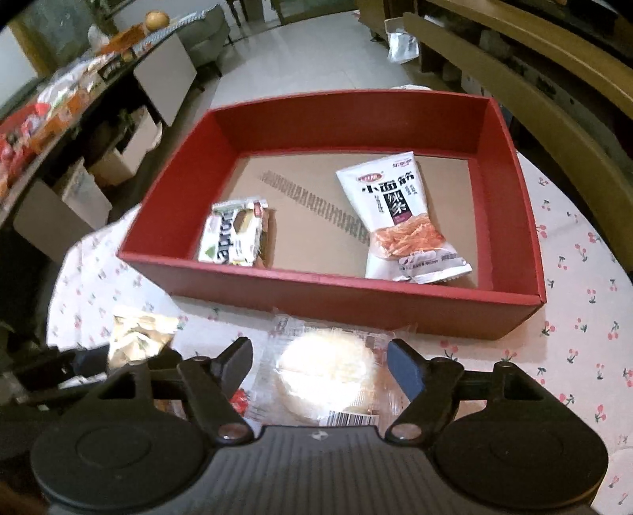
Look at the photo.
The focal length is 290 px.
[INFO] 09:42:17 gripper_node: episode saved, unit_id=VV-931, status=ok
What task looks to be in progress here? Likely sorting snacks into or out of a box
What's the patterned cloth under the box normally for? Covering a table
checking depth order, the point at pixel (234, 234) or the red box at pixel (336, 301) nearer the camera? red box
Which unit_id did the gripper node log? The logged unit_id is VV-931.
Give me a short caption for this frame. Snack packets in and around a red box
how far away is the white spicy-strip bag at pixel (400, 218) from the camera in this shot
Use mm. 195
